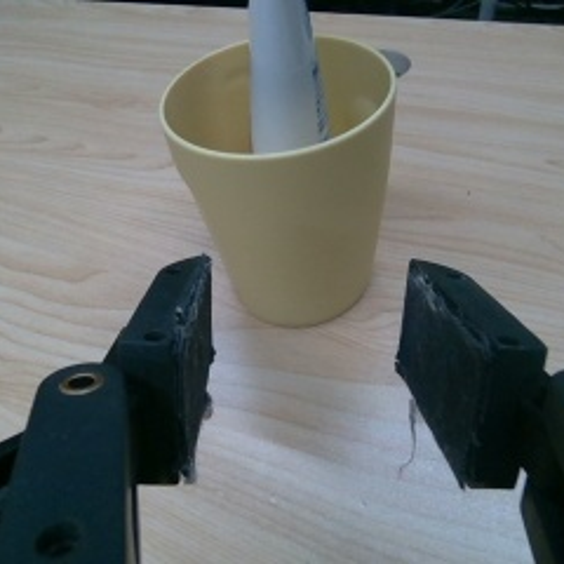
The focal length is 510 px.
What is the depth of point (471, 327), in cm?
7.9
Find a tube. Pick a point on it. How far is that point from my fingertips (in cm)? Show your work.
Where the fingertips would meet: at (307, 311), depth ~ 11.2 cm
Tube: at (283, 71), depth ~ 16.7 cm
Forward = object depth - fingertip depth = 16.7 - 11.2 = 5.5 cm
Right of the fingertips ~ -0.4 cm
Down from the fingertips ~ -7.5 cm
Distance = sqrt(forward**2 + right**2 + down**2) = sqrt(5.5**2 + (-0.4)**2 + (-7.5)**2) = 9.3 cm
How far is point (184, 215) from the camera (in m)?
0.301
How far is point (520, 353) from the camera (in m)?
0.072
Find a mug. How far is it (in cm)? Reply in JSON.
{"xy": [287, 177], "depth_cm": 16.2}
